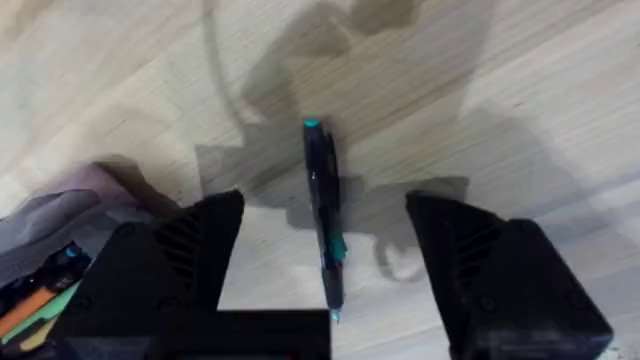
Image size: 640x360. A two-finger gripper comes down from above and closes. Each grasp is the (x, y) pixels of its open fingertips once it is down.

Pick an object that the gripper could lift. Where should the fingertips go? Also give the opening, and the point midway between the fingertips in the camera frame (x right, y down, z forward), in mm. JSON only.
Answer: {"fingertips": [[283, 238], [383, 241]], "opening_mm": 60, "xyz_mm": [5, 39, 220]}

